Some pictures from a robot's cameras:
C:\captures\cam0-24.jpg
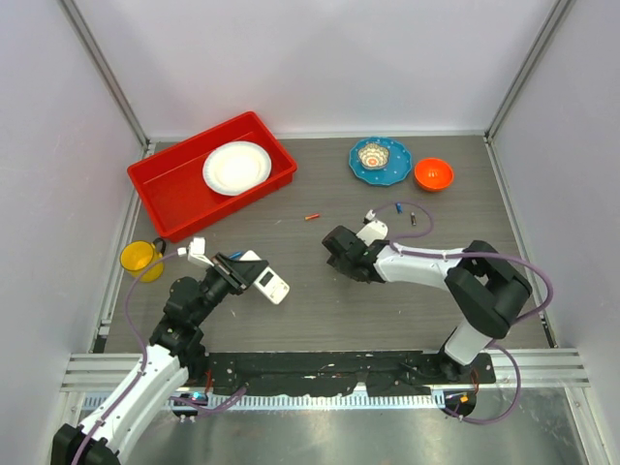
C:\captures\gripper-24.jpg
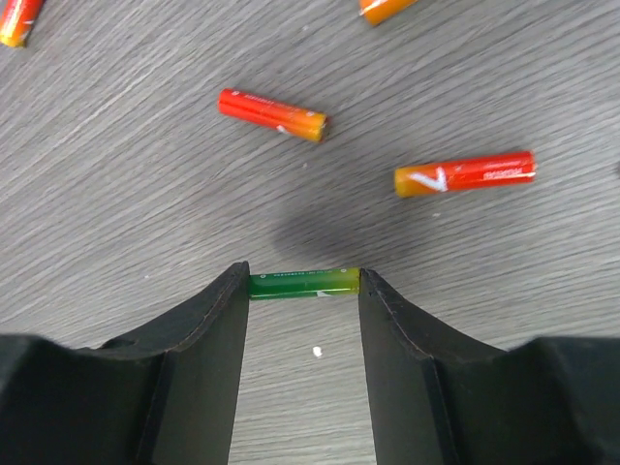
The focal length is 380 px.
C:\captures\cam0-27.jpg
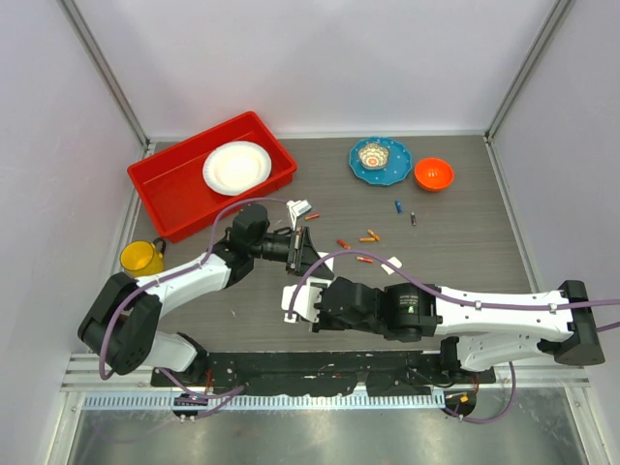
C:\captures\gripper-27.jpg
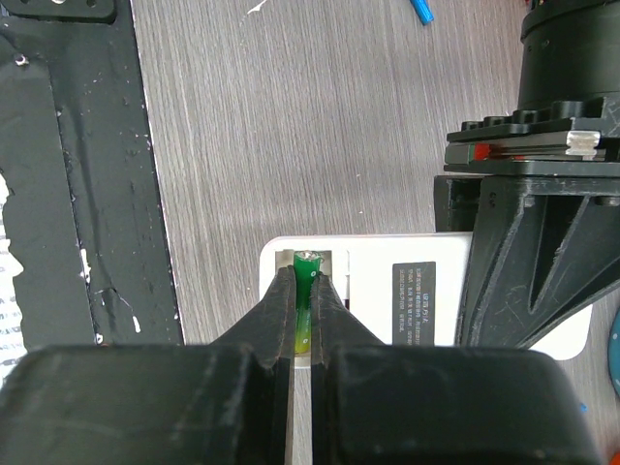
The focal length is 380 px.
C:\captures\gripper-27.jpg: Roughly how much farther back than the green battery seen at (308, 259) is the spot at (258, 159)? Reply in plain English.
18.8 cm.
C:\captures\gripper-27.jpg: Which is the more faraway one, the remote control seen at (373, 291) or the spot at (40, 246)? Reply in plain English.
The spot at (40, 246), it's more distant.
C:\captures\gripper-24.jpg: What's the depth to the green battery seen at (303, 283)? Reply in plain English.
Close to 14.6 cm.
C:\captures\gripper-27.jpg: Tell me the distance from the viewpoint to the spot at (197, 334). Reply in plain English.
I'd say 30.8 cm.
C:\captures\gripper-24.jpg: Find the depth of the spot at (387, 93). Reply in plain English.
Somewhere near 13.2 cm.
